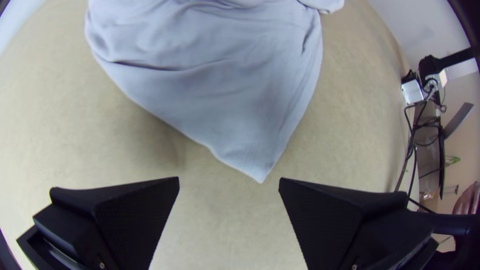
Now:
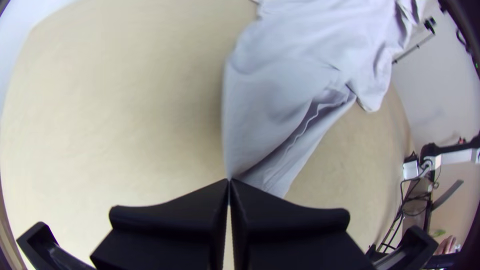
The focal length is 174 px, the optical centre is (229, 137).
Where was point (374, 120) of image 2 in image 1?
[344, 32]
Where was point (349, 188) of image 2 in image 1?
[320, 132]
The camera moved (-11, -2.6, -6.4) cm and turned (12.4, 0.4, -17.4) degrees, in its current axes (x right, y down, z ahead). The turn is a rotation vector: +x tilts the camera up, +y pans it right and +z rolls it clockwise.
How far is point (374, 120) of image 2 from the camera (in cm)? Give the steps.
In image 1: (344, 32)
Lens distortion: too large to triangulate
Depth: about 30.4 cm
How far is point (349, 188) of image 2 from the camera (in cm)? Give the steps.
In image 1: (320, 132)
Lens distortion: too large to triangulate
Depth: about 22.5 cm
